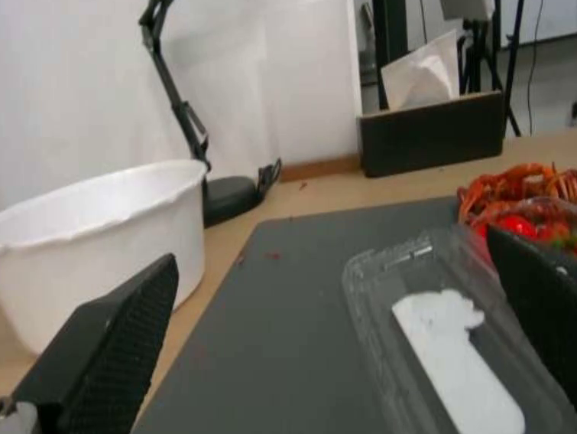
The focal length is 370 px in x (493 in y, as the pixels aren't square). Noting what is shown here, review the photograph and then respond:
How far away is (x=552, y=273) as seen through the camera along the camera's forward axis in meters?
0.087

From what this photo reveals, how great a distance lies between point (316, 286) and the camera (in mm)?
361

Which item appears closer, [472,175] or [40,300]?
[40,300]

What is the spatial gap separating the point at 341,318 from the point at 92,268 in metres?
0.207

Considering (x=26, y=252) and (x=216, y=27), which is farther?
(x=216, y=27)

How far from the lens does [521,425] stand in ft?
0.624

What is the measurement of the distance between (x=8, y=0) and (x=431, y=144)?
2.886ft

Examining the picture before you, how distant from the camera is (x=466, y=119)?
60.3cm

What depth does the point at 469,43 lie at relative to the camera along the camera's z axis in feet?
6.525

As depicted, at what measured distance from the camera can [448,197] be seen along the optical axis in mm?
494

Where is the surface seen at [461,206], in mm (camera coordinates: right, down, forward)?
(188, -8, 403)

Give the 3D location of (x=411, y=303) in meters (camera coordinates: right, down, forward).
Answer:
(0.099, 0.052, 0.298)

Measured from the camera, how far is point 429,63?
1.998ft

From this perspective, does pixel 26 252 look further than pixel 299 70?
No

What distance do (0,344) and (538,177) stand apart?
58.3 cm

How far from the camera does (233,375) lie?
0.274 meters

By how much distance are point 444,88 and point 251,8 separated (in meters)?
0.377
